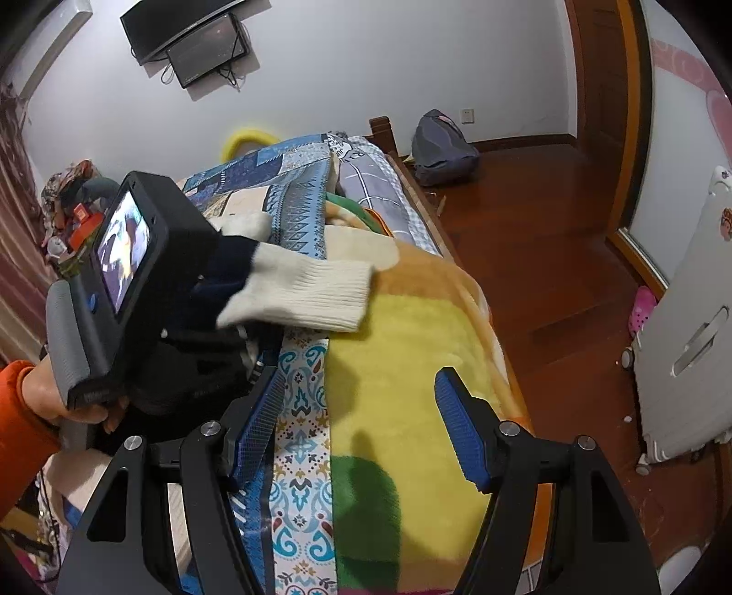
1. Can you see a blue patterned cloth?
Yes.
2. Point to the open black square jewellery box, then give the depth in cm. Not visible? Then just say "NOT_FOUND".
NOT_FOUND
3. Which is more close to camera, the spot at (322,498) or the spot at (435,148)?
The spot at (322,498).
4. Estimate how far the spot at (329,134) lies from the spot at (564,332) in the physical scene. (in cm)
About 91.5 centimetres.
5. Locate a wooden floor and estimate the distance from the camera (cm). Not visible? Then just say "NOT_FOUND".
(549,238), 93.2 centimetres
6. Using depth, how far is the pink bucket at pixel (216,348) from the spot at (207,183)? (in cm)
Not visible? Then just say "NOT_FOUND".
NOT_FOUND
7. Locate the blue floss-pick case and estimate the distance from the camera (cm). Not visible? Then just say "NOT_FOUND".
NOT_FOUND
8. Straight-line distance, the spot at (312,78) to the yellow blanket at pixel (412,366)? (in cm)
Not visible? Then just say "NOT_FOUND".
About 154.9 centimetres.
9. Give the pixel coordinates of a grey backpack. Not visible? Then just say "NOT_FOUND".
(439,147)
